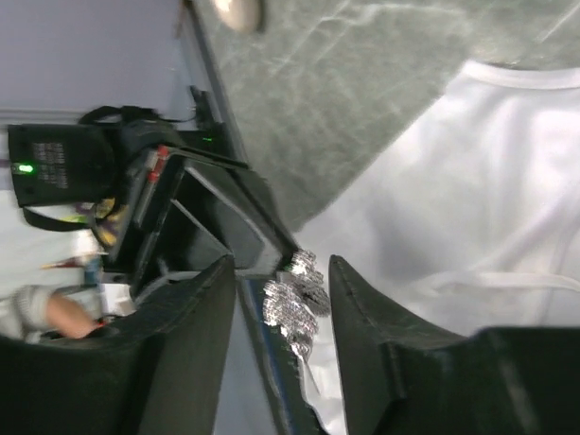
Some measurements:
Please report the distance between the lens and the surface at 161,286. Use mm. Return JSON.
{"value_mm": 207}

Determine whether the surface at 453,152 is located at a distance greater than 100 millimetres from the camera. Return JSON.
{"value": true}

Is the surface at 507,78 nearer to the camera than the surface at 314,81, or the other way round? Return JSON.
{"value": "surface at 507,78"}

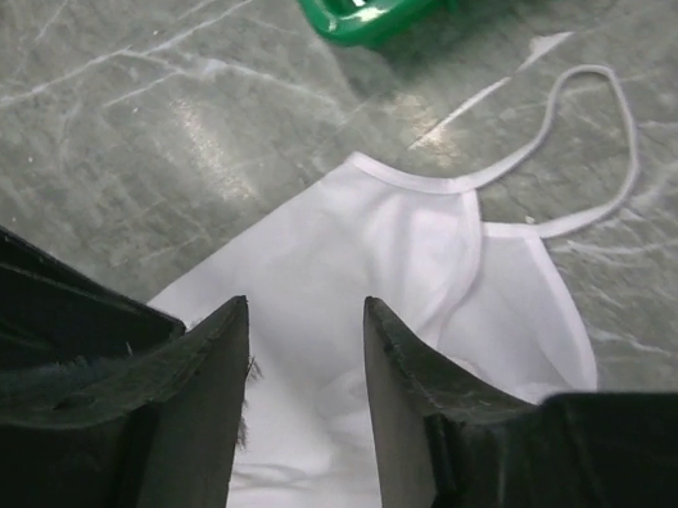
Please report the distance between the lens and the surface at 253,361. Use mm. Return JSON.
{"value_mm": 305}

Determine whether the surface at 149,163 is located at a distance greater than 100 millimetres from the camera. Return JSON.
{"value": true}

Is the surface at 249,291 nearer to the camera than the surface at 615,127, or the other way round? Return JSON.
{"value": "surface at 615,127"}

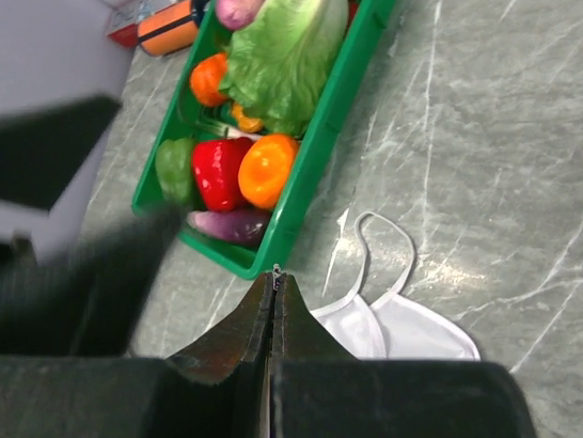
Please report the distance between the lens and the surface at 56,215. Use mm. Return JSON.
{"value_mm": 736}

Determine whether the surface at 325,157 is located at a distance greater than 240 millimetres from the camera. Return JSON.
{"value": true}

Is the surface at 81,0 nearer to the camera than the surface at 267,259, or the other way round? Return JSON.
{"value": "surface at 267,259"}

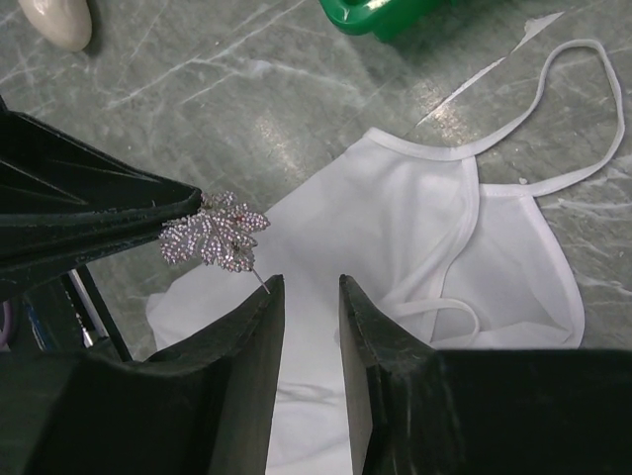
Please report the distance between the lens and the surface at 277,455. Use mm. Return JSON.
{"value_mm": 304}

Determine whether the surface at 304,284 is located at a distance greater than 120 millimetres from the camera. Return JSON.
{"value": true}

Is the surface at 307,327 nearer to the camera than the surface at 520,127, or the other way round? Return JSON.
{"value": "surface at 520,127"}

